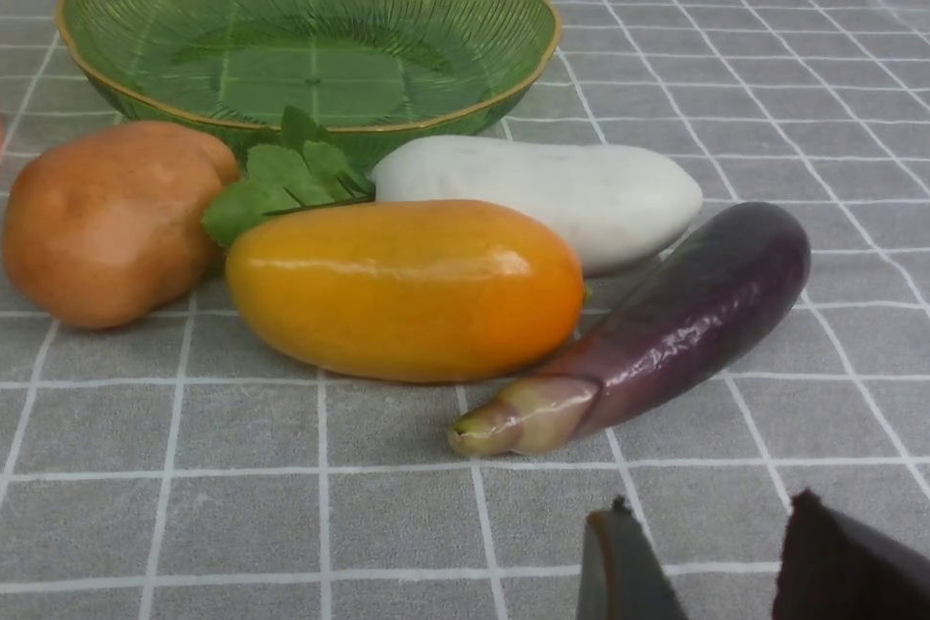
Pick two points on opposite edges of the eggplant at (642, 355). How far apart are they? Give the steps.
Actual size ≈ 3.4 cm
Endpoints: (609, 314), (675, 397)
Apparent size = √((675 − 609)² + (397 − 314)²) = 106 px
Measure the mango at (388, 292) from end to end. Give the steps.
Actual size ≈ 11.3 cm
Endpoints: (231, 297), (583, 287)
Apparent size = √((583 − 231)² + (297 − 287)²) = 352 px
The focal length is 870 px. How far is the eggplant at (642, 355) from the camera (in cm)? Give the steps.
Distance from the camera = focal length × actual size ÷ apparent size = 870 × 3.4 ÷ 106 = 27.9 cm
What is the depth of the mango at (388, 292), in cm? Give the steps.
Distance from the camera = focal length × actual size ÷ apparent size = 870 × 11.3 ÷ 352 = 27.9 cm
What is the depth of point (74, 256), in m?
0.281
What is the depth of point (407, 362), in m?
0.281
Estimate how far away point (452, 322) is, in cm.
27.1
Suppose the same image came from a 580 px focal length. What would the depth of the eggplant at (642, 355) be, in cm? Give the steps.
Distance from the camera = focal length × actual size ÷ apparent size = 580 × 3.4 ÷ 106 = 18.6 cm
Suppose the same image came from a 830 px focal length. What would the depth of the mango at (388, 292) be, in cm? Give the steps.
Distance from the camera = focal length × actual size ÷ apparent size = 830 × 11.3 ÷ 352 = 26.6 cm
